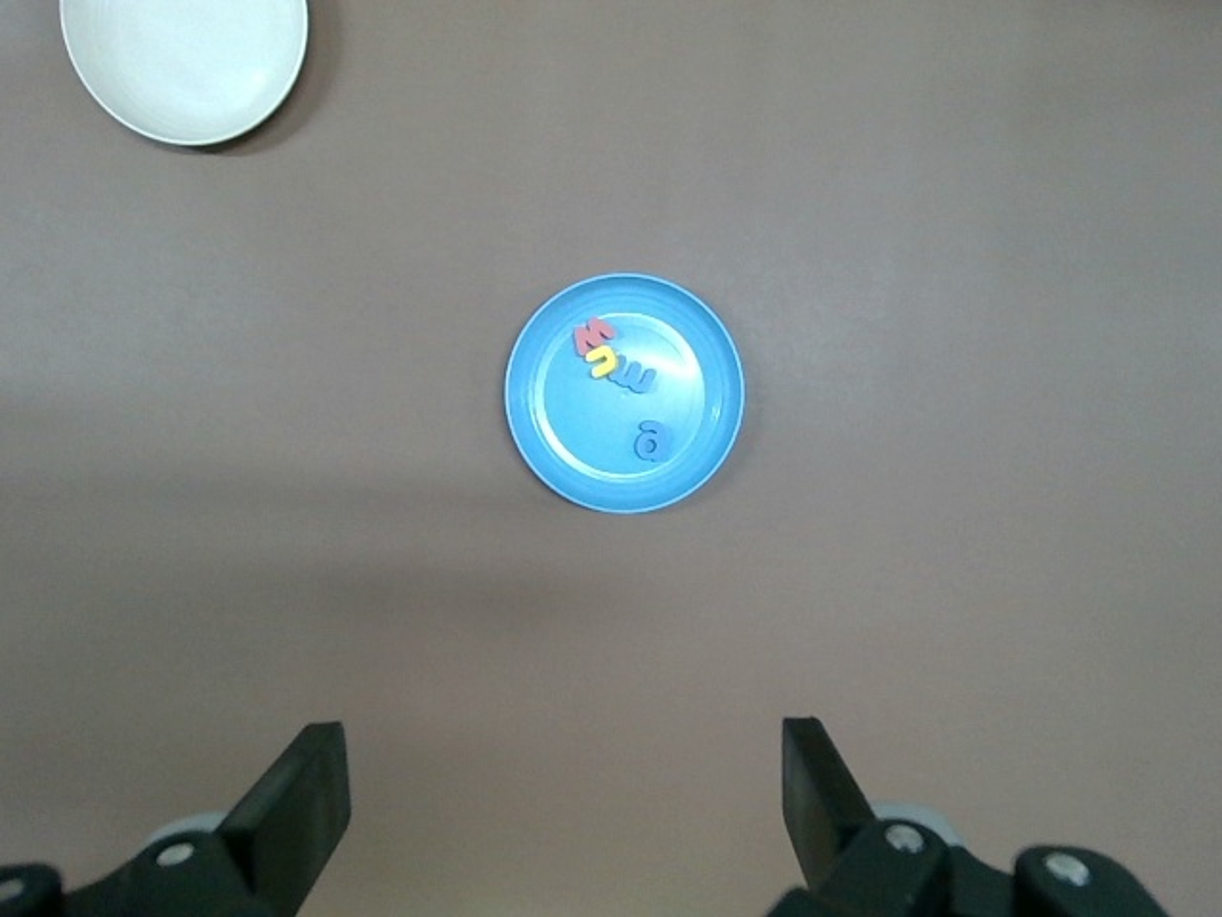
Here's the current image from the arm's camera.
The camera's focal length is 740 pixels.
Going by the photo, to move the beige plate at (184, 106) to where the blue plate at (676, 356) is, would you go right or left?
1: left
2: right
2

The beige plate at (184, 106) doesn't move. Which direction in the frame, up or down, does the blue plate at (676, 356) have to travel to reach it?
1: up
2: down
1

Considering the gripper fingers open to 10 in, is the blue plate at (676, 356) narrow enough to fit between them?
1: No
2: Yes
2

